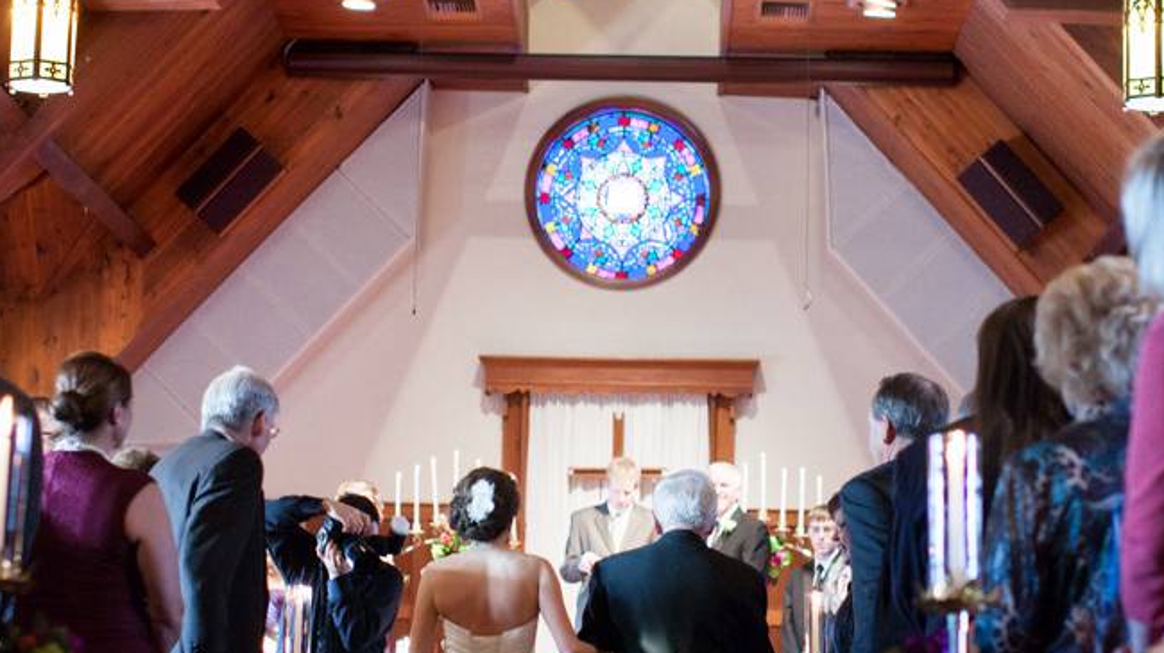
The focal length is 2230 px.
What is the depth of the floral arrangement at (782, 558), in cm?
1092.2
